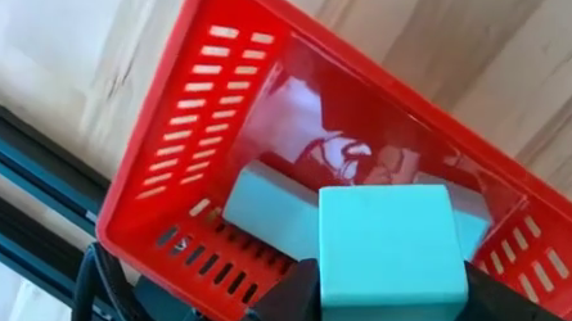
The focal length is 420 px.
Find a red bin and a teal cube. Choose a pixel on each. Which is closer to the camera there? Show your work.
Red bin: at (187, 140), depth ≈ 16.3 cm
Teal cube: at (388, 262), depth ≈ 8.9 cm
Compare the depths: 8.9 < 16.3
Closer to the camera: teal cube
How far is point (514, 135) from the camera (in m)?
0.170
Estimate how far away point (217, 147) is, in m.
0.186
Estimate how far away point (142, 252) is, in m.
0.165
